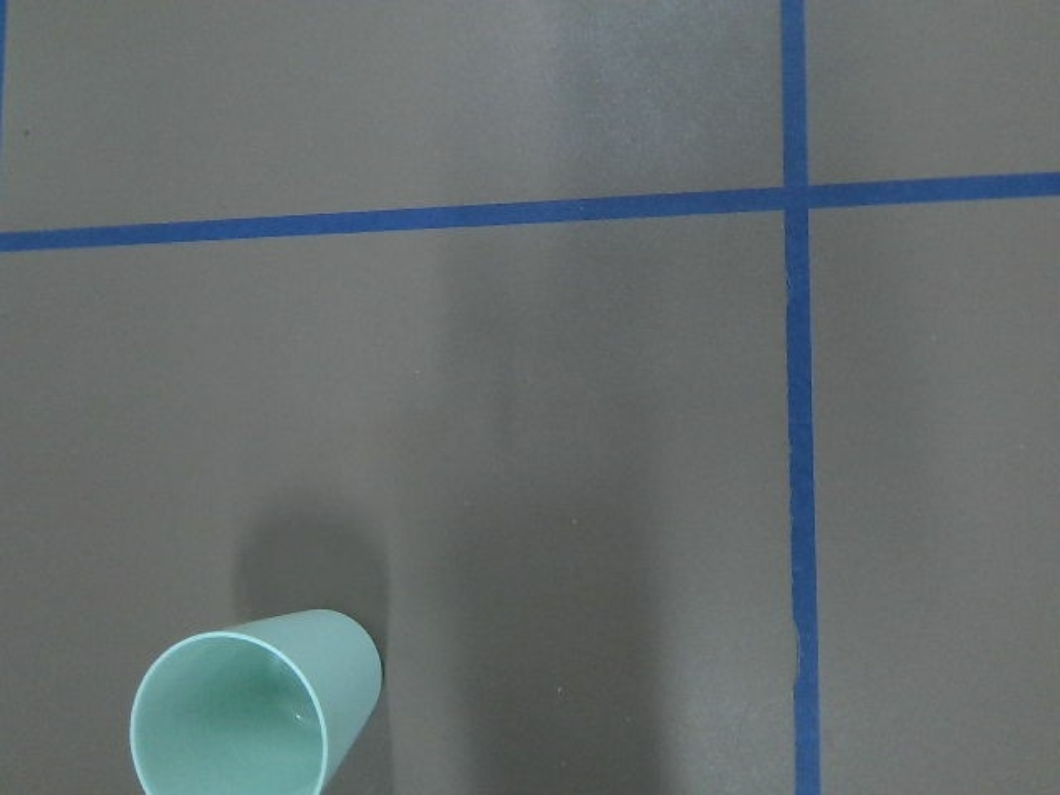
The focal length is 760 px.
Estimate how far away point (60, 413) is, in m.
0.386
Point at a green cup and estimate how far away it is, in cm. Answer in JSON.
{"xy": [255, 708], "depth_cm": 34.4}
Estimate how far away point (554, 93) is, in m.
0.354
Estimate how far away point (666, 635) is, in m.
0.333
